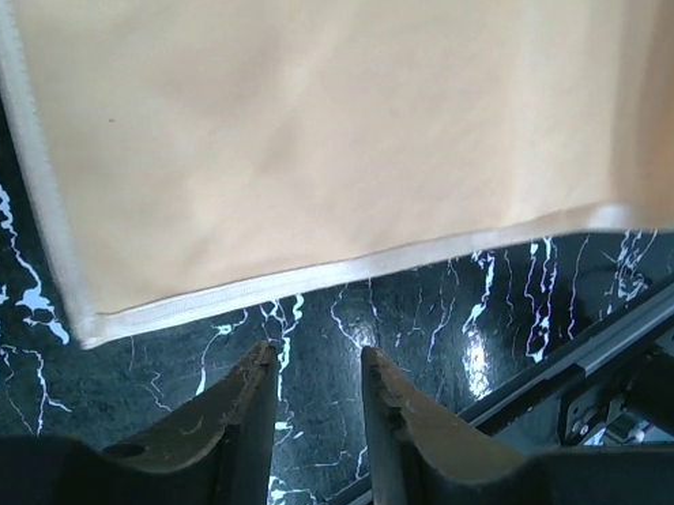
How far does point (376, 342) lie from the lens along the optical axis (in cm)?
29.7

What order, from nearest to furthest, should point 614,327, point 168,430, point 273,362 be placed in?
1. point 168,430
2. point 273,362
3. point 614,327

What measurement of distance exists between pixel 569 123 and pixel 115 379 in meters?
0.284

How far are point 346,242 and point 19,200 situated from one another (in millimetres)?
139

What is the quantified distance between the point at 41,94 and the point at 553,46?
251mm

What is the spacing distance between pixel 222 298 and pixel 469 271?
0.511 ft

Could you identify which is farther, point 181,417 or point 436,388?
point 436,388

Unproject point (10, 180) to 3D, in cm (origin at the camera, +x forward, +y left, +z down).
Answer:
(17.6, 10.9, -2.4)

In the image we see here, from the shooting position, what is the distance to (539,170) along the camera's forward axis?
32.0 centimetres

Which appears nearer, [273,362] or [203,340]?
[273,362]

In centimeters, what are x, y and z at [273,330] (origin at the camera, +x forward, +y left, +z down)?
(25.4, 3.1, 3.8)

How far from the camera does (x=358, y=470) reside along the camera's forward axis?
0.326 m

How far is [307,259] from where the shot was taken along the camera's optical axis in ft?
0.820

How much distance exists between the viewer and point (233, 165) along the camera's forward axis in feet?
0.708

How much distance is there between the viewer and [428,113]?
0.261 meters

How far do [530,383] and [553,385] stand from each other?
2.6 centimetres

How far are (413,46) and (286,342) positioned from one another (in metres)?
0.150

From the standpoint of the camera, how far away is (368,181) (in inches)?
10.00

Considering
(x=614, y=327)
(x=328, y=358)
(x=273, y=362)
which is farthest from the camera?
(x=614, y=327)

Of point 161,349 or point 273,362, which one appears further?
point 161,349

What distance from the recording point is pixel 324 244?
0.253 m

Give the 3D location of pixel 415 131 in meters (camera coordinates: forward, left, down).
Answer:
(0.260, -0.038, -0.058)

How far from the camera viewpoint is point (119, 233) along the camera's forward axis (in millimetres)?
200
